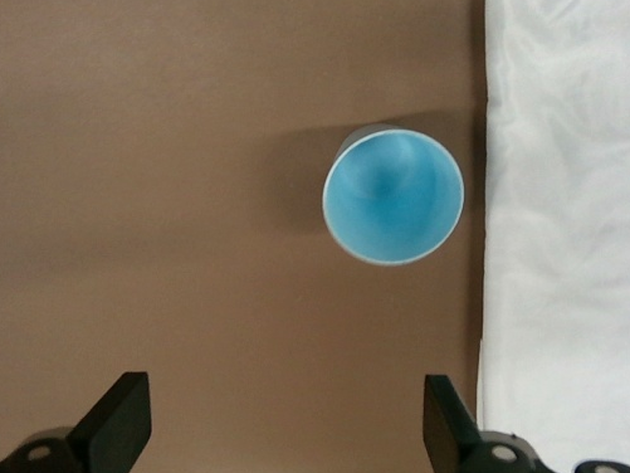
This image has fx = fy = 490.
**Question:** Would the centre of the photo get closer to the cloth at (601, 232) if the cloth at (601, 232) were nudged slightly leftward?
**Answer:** yes

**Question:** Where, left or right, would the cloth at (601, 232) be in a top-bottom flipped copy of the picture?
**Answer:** right

